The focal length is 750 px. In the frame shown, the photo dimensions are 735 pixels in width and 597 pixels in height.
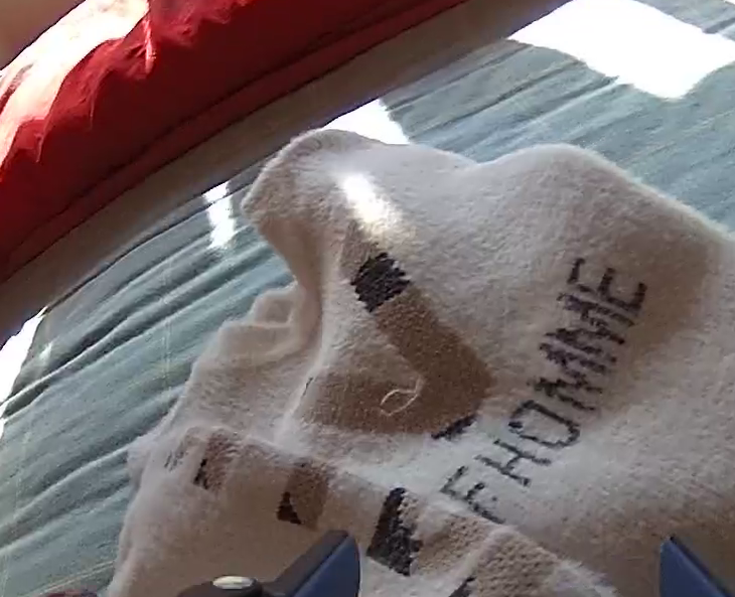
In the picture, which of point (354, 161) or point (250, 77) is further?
point (250, 77)

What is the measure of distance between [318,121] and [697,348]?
48.9 cm

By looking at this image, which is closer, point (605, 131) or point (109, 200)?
point (605, 131)

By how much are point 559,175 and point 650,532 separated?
0.548 ft

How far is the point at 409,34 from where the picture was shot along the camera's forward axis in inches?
27.99

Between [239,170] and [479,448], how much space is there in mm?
470

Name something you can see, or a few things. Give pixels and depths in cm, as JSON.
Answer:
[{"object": "cream sweater", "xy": [717, 417], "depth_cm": 23.3}]

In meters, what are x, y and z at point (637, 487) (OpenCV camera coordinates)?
(0.089, 0.063, 0.232)

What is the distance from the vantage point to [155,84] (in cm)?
75.4

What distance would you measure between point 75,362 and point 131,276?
9.3cm

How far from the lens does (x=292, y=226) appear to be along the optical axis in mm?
447

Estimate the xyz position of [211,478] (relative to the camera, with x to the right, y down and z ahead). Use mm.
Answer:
(-70, 77, 321)

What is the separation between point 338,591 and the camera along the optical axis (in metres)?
0.124

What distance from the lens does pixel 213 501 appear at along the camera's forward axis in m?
0.315

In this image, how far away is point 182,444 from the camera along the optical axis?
349 millimetres

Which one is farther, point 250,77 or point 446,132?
point 250,77

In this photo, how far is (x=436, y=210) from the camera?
37.1 cm

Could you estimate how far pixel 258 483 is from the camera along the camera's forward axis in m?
0.308
